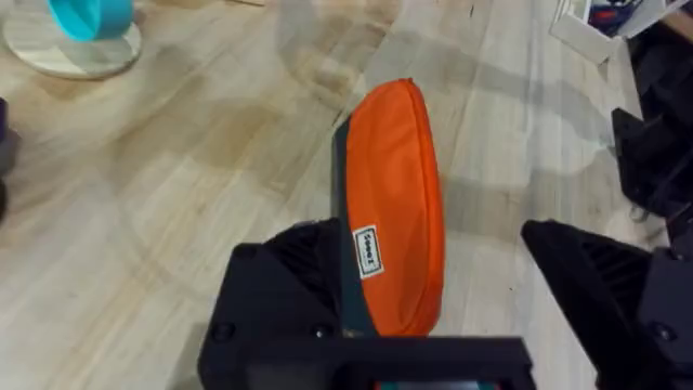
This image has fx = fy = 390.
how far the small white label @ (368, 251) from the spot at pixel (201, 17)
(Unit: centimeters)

32

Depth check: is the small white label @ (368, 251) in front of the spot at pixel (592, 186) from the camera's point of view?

Yes.

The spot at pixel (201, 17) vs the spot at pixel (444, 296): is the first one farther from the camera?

Yes.

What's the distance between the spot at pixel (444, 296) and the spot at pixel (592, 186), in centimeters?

31

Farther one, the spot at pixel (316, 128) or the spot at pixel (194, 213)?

spot at pixel (316, 128)

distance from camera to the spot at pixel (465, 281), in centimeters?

36

